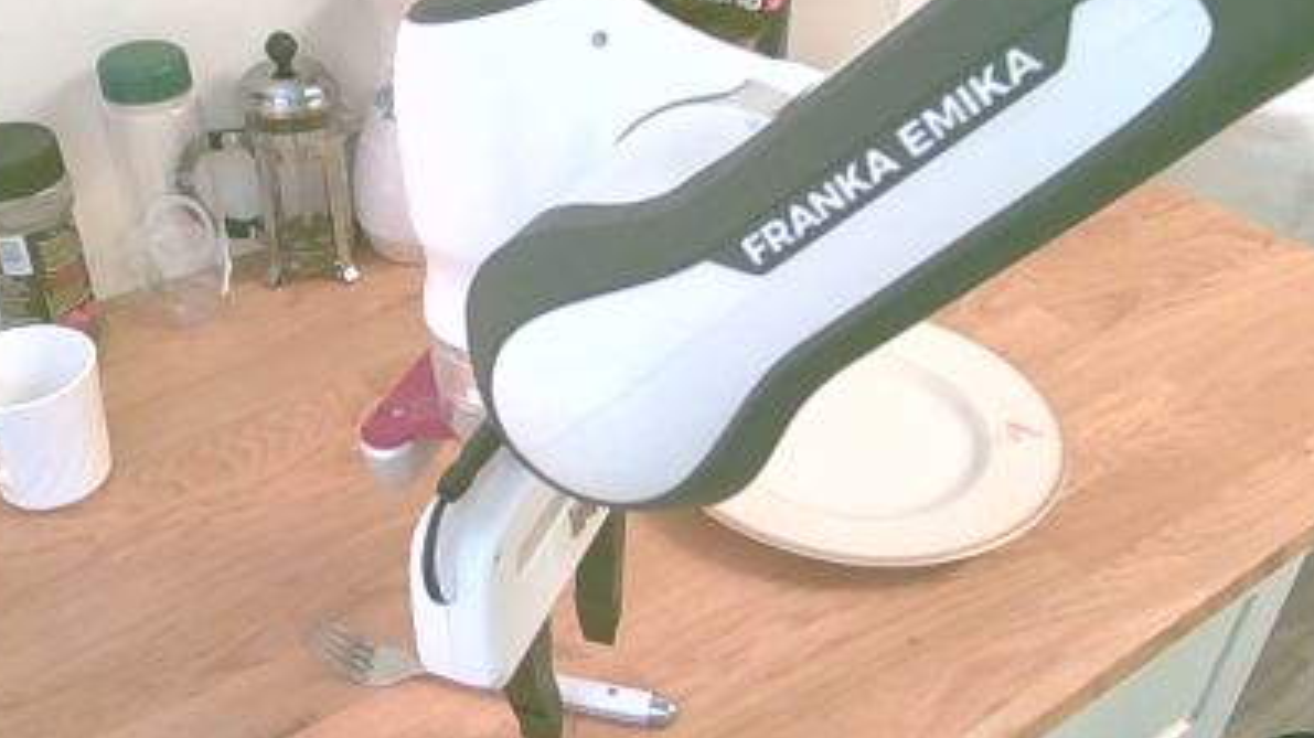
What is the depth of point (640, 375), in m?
0.345
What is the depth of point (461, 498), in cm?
47.4
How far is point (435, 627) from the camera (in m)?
0.497
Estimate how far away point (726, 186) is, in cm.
32.2
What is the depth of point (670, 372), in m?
0.343
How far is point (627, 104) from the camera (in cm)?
42.9
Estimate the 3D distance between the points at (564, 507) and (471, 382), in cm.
7.6
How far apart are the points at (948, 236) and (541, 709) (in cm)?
34.6
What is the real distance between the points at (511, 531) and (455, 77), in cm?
16.8
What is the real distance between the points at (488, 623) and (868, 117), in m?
0.258
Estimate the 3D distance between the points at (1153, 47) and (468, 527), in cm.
28.7
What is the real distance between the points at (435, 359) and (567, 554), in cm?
10.5
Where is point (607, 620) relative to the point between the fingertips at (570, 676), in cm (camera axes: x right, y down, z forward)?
1.9, -2.4, 1.9
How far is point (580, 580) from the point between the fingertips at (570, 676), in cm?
4.7
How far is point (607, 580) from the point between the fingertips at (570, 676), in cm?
5.0
